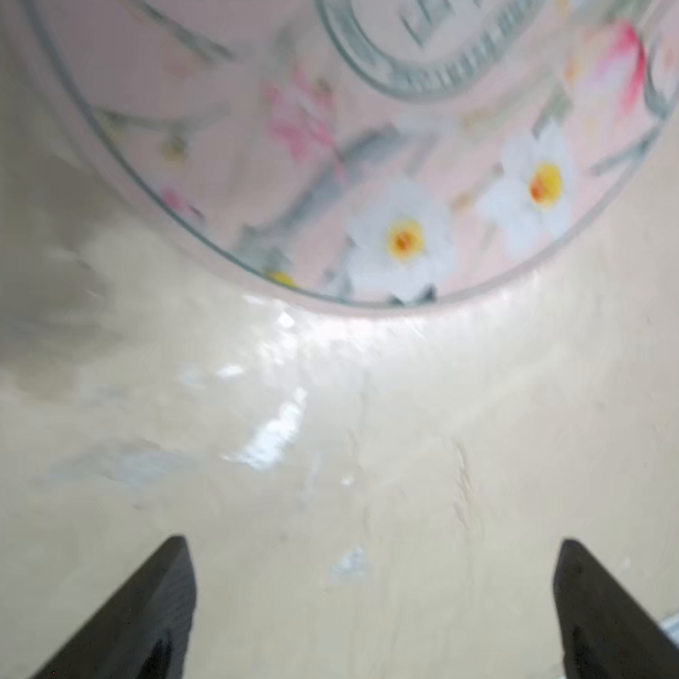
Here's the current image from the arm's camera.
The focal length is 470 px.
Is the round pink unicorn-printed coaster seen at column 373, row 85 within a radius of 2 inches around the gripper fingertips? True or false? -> False
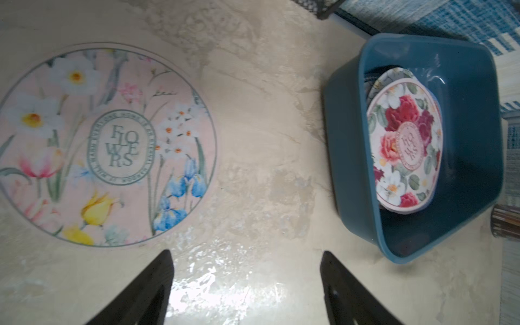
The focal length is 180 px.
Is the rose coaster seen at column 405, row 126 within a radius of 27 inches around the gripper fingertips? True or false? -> True
